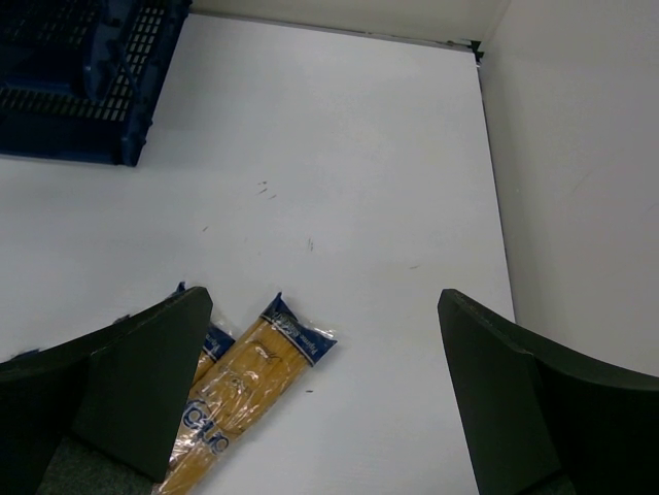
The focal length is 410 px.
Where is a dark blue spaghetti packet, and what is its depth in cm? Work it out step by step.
Pixel: (312, 344)
Edge pixels: (272, 303), (325, 354)
Apparent span = sqrt((325 - 272)**2 + (354 - 303)**2) = 74 px
True span ~ 7.1 cm
Distance from the camera = focal length * true span / apparent span = 410 * 7.1 / 74 = 39.3 cm
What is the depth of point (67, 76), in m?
0.35
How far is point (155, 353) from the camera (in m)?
0.11
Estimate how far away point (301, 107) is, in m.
0.54
